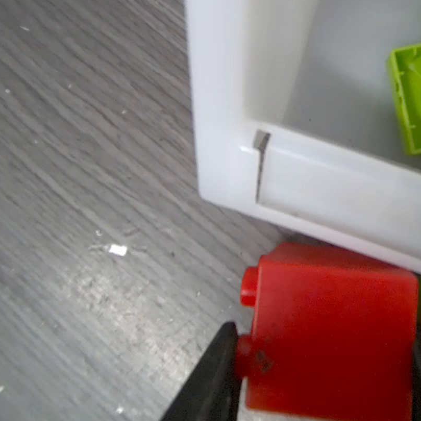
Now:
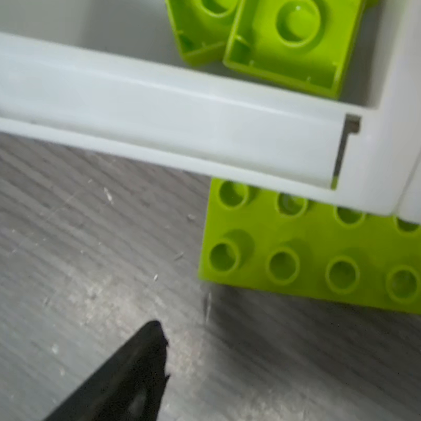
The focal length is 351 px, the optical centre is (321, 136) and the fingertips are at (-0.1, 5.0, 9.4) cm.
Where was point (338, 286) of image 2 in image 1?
out of view
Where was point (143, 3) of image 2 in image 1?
[347, 80]
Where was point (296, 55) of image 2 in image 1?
out of view
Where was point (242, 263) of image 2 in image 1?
out of view
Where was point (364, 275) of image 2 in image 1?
out of view
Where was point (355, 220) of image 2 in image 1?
out of view
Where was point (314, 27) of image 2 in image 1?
out of view
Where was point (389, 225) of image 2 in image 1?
out of view
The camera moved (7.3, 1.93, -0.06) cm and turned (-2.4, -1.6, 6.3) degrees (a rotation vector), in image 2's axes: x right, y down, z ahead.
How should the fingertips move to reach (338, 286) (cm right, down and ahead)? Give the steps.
Match in image 1: out of view, so can't triangulate
Depth by eye ≈ 9.5 cm
Right of the camera ≈ 0.5 cm
Down from the camera ≈ 3.8 cm
From the fingertips = (right, down, depth) - fingertips = (0.5, 3.8, 9.5) - (-0.1, 5.0, 9.4) = (0.6, -1.2, 0.1) cm
Would the fingertips close on that exact spot? maybe
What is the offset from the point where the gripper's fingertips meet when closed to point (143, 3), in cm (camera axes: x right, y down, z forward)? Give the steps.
Match in image 1: (347, 80)
Lens distortion: small
Corrected for the turn = (347, 80) rotated by (2.4, 1.6, -6.3) degrees = (350, 62)
Disparity in x = 350 - 143 = 207 px
Pixels from centre = 350 - 321 = 29 px
Depth = (focal length · move right - pixels from centre · move ahead) / disparity = (351 · 7.3 - 29 · (-0.06)) / 207 = (2562.3 - (-1.74)) / 207 = 2564.04 / 207 = 12.4 cm
Right of the camera ≈ -6.3 cm
Down from the camera ≈ -4.4 cm
From the fingertips = (right, down, depth) - fingertips = (-6.3, -4.4, 12.4) - (-0.1, 5.0, 9.4) = (-6.2, -9.4, 3.0) cm
Would the fingertips close on that exact spot? no
